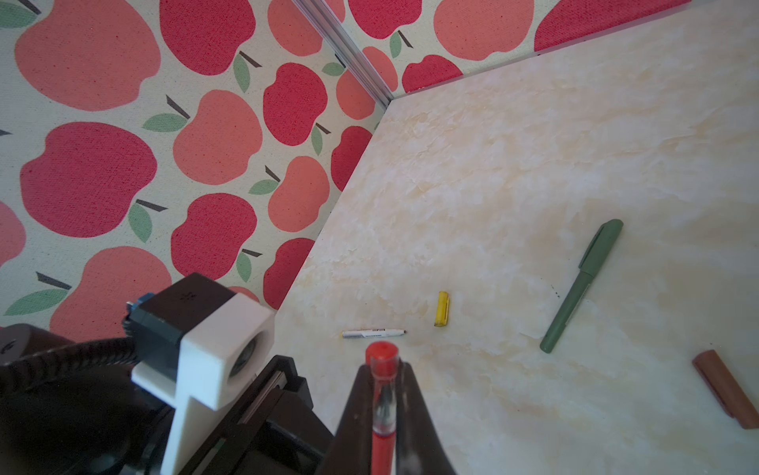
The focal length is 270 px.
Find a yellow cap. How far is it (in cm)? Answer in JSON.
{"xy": [442, 308], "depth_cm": 33.9}
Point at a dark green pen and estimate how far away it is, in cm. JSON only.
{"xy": [581, 287], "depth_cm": 25.5}
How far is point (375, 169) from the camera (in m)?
0.623
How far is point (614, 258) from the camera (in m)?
0.254
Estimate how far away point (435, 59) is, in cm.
60.0
